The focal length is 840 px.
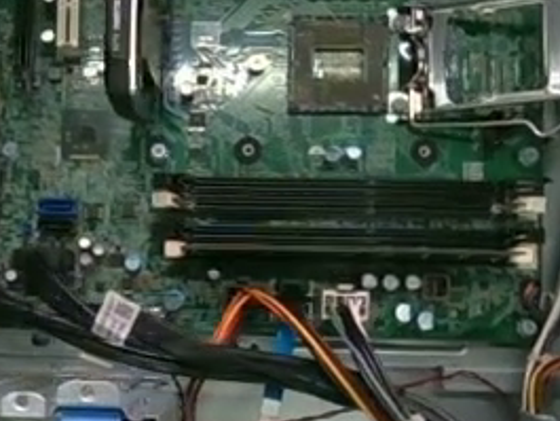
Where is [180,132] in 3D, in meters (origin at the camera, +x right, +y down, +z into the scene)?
(-0.044, -0.034, 0.371)

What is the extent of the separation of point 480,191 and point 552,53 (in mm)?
60

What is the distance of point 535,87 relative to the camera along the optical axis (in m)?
0.374

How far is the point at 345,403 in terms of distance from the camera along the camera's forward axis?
1.016 ft

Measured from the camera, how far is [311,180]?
1.198 ft

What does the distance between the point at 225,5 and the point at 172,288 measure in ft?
0.417

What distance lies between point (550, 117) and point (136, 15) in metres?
0.182

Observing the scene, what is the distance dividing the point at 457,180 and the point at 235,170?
9.3 cm

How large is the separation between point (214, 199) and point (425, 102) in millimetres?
99

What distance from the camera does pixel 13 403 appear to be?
8.46 inches

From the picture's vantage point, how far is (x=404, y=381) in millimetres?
367

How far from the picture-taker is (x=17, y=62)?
36.6cm

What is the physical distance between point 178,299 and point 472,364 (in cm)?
13.0

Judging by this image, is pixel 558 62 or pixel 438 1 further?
pixel 438 1

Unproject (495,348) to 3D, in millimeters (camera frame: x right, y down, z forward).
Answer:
(92, 60, 375)

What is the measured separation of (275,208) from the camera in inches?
14.19

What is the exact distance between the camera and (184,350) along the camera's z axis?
0.959 feet

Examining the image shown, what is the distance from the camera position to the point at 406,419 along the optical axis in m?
0.303

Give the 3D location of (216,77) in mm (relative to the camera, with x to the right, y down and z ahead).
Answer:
(-29, -58, 374)
